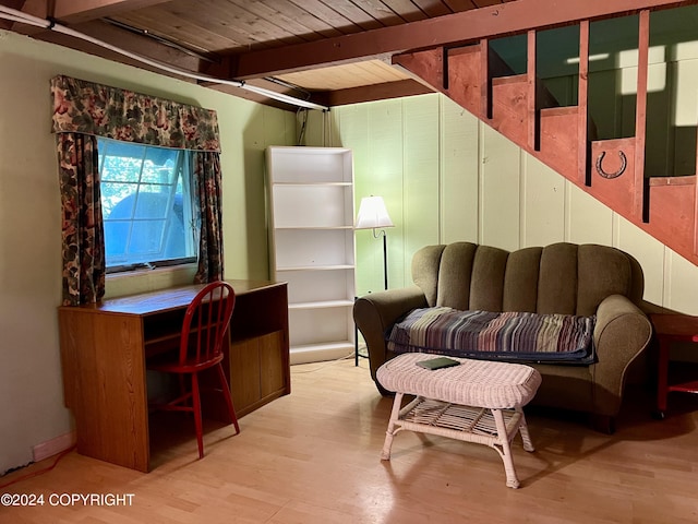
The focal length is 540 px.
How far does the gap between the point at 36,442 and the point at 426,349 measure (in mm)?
2165

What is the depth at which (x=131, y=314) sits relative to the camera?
2.53 metres

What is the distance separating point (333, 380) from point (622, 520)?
218 cm

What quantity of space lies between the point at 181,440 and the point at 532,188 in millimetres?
2864

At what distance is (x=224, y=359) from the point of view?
3217mm

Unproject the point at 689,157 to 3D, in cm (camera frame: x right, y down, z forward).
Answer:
(216, -66, 341)

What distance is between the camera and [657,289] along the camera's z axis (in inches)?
139

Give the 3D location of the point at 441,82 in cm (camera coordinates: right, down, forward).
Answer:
(49, -96, 289)

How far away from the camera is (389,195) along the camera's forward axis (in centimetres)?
448

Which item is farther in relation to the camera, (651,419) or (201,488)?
(651,419)

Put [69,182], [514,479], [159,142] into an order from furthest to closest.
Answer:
[159,142], [69,182], [514,479]

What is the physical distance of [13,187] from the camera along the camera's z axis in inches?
103

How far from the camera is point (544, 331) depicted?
10.0 feet

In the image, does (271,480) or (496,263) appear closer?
(271,480)

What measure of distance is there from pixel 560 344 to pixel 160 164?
2694 mm

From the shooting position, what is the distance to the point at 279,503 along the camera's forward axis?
2.28 m

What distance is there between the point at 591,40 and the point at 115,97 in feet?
10.0

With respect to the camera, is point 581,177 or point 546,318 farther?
point 546,318

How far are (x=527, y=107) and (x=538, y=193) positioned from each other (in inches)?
55.2

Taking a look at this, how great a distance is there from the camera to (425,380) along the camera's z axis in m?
2.51

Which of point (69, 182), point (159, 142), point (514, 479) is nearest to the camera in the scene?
point (514, 479)

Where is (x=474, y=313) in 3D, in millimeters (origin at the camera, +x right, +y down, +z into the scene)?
(840, 346, 3594)

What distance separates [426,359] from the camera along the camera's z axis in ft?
9.16
